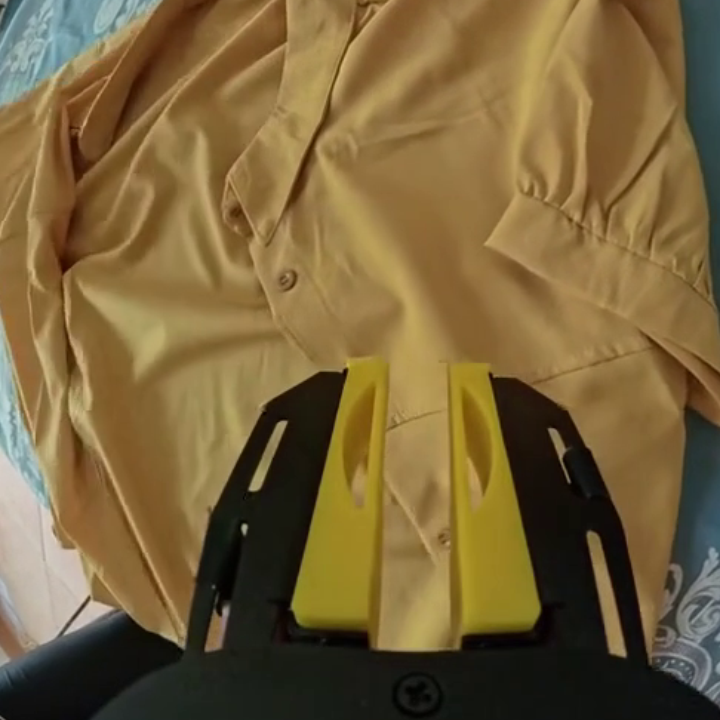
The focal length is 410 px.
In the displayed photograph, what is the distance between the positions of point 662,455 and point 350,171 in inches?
11.29

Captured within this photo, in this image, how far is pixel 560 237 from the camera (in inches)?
8.46

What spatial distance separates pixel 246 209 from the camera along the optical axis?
1.012ft

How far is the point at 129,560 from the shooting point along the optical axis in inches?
16.35

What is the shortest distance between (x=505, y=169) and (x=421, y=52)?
0.360 ft

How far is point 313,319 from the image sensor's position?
29.8cm

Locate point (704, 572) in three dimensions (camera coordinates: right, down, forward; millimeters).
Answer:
(253, 160, 213)

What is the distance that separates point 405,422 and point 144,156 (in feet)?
1.179

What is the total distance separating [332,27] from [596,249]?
0.871ft

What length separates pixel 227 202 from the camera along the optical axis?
313 mm

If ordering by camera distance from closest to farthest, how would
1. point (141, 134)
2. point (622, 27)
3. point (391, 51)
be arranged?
1. point (622, 27)
2. point (391, 51)
3. point (141, 134)

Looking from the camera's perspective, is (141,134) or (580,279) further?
(141,134)

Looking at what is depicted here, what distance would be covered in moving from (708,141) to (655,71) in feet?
0.207

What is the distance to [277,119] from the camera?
1.026 feet

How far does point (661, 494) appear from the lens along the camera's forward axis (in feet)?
0.682

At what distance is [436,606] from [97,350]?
398 millimetres

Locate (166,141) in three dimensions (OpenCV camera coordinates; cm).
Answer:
(-19.0, -20.7, 34.7)

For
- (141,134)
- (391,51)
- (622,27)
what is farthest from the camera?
(141,134)

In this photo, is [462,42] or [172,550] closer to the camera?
[462,42]

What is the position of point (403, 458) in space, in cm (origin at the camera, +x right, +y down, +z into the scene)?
(3.0, 7.0, 28.7)

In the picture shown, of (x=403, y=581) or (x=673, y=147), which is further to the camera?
(x=403, y=581)

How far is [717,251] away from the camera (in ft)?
0.670

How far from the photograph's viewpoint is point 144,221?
1.198 ft
